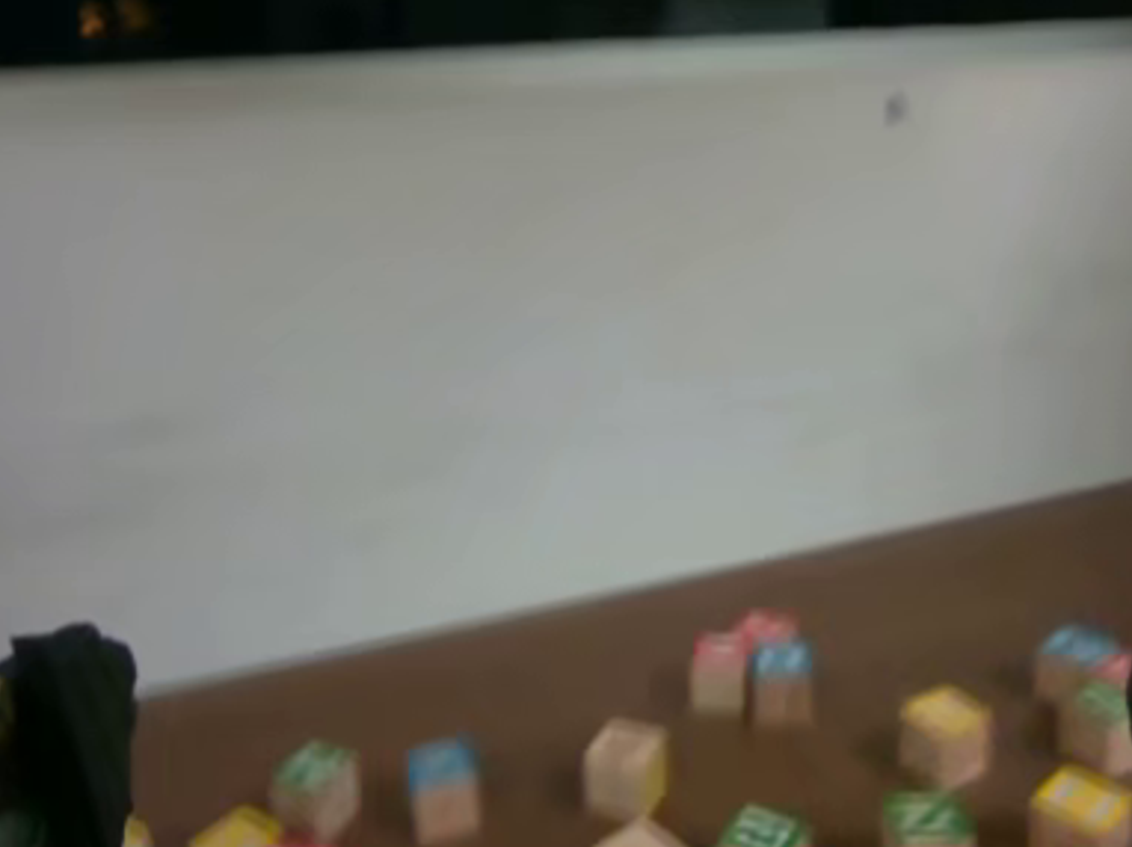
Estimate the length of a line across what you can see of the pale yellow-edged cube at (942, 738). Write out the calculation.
Physical size: about 4.3 cm
Endpoints: (902, 738), (991, 738)
Size in the image = 991 - 902 = 89 px
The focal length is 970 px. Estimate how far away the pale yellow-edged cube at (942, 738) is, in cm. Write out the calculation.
Depth = focal length * physical size / size in the image = 970 * 4.3 / 89 = 46.9 cm
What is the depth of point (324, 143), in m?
0.590
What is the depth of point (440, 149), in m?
0.613
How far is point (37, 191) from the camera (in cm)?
54.6
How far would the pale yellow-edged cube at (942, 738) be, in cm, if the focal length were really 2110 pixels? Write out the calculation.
Depth = focal length * physical size / size in the image = 2110 * 4.3 / 89 = 101.9 cm
